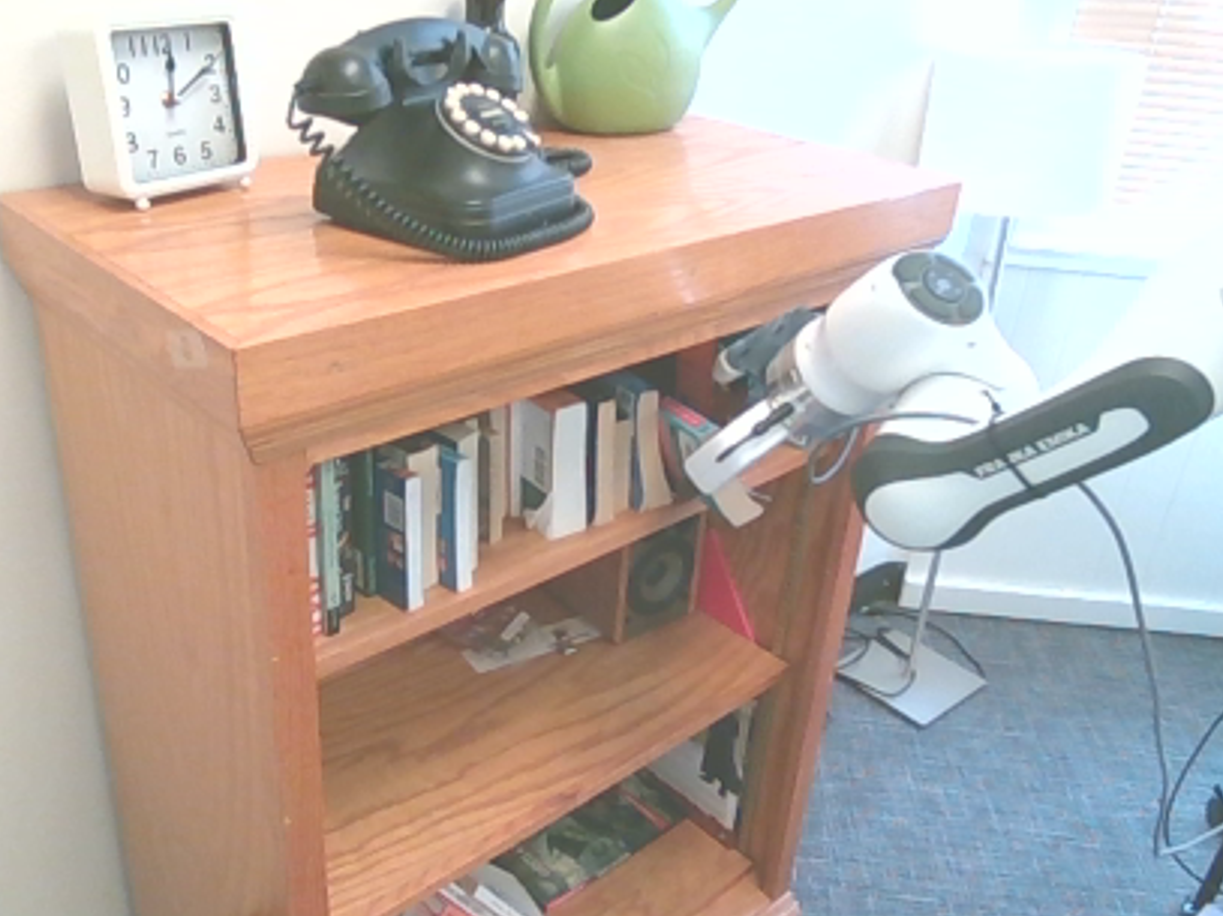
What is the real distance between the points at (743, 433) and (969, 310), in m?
0.200
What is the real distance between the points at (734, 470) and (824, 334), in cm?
13.2
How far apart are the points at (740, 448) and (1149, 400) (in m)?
0.315
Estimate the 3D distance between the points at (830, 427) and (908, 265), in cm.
15.7
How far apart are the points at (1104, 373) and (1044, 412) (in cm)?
4.3
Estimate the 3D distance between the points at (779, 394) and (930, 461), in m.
0.178
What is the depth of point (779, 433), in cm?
97.4
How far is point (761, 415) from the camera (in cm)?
97.5
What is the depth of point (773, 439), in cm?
96.9
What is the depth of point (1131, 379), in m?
0.711
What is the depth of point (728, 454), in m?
0.958
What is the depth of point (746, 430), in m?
0.964
